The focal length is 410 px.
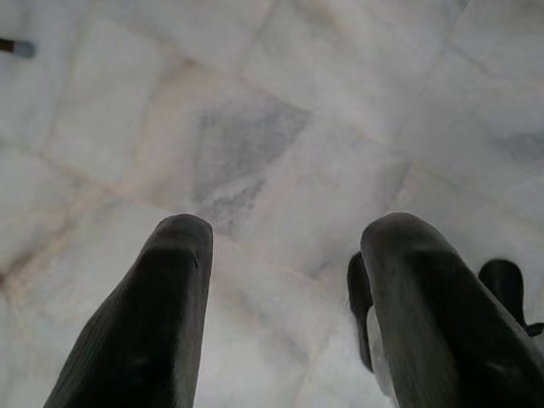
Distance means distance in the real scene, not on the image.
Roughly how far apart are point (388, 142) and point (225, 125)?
260 millimetres

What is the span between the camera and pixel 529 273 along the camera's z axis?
635 mm

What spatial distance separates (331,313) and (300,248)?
11.3 centimetres

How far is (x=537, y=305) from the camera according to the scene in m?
0.63

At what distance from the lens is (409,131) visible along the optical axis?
0.65 metres

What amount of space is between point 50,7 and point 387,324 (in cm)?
82.5

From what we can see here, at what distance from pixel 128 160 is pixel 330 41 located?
37.9cm

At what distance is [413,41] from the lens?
0.65 metres

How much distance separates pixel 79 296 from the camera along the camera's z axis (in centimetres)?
65.8

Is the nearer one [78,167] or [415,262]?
[415,262]

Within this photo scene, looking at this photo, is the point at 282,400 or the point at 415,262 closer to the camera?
the point at 415,262

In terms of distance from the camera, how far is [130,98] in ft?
2.18

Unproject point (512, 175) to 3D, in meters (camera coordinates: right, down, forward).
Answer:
(0.373, -0.045, 0.640)

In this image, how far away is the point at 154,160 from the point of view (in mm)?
661

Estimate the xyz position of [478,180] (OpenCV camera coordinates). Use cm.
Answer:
(32.2, -3.7, 64.1)

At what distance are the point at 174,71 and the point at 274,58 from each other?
164mm

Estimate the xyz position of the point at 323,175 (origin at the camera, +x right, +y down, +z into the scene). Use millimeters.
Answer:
(82, -46, 651)

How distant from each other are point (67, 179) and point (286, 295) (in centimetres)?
40.8

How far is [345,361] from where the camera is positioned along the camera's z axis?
0.64 metres

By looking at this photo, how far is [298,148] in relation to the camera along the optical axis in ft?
2.15
